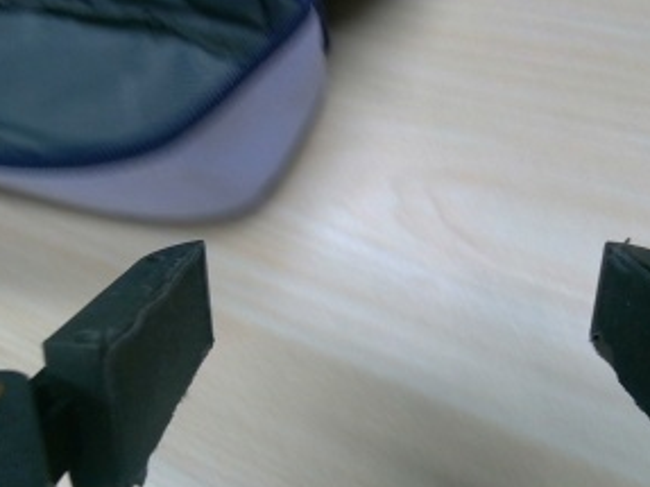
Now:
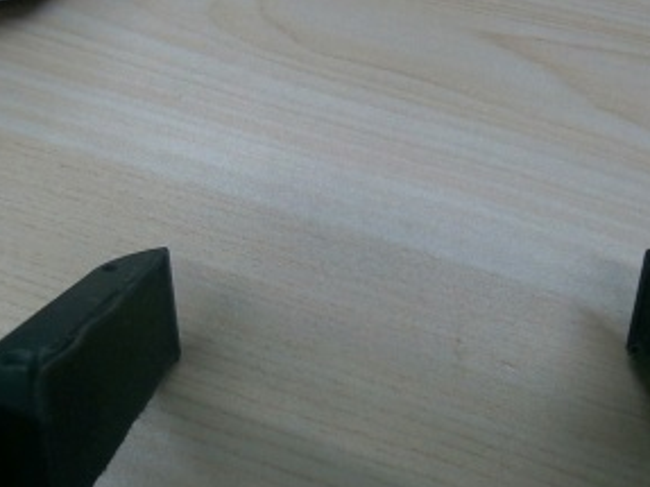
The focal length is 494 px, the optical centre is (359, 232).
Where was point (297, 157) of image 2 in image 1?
[482, 361]
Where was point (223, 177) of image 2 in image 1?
[421, 376]
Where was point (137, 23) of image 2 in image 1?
[339, 223]
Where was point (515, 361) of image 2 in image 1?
out of view
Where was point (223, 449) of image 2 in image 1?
out of view
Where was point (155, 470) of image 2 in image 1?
out of view
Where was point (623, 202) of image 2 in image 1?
out of view
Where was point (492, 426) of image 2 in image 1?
out of view
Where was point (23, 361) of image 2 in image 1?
on the gripper
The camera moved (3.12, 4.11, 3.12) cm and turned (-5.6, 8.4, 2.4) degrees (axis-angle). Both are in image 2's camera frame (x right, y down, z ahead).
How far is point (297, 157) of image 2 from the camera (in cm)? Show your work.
Match in image 1: (482, 361)
Lens distortion: small
Without the rotation = (482, 361) rotated by (5.6, -8.4, -2.4) degrees = (410, 304)
Parallax in y = 304 - 157 = 147 px
Pixels from centre = 304 - 232 = 72 px
Depth = (focal length * move down - pixels from centre * move ahead) / parallax = (494 * 4.11 - 72 * 3.12) / 147 = (2030.34 - 224.64) / 147 = 1805.7 / 147 = 12.3 cm
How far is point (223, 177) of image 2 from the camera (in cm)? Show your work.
Match in image 1: (421, 376)
Lens distortion: small
Without the rotation = (421, 376) rotated by (5.6, -8.4, -2.4) degrees = (352, 323)
Parallax in y = 323 - 177 = 146 px
Pixels from centre = 323 - 232 = 91 px
Depth = (focal length * move down - pixels from centre * move ahead) / parallax = (494 * 4.11 - 91 * 3.12) / 146 = (2030.34 - 283.92) / 146 = 1746.42 / 146 = 12.0 cm
